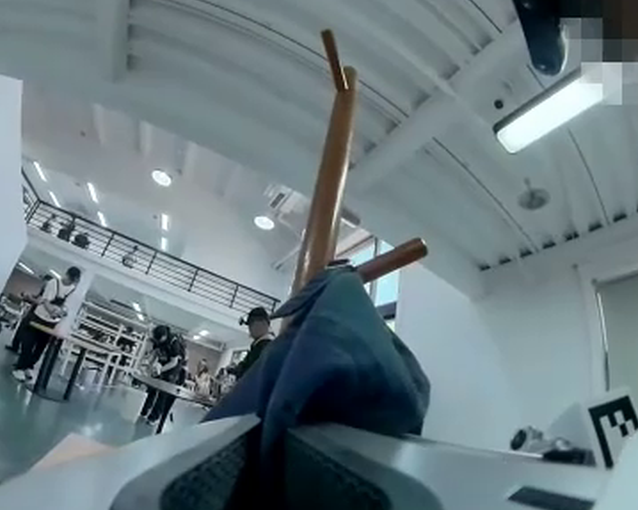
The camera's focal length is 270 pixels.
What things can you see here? Gripper jaws, fabric, a wooden stand with pegs, people, tables, a railing, ceiling lights, a black-and-white marker.
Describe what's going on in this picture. A dark blue-green piece of fabric hangs on a wooden stand with pegs, just in front of the gripper's jaws. Behind it is a big, bright indoor space with a white ceiling, a railed upper level and several people standing near tables.
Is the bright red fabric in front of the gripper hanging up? It's hanging, but it's dark blue-green, not red.
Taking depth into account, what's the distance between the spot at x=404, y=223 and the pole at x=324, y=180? 220cm
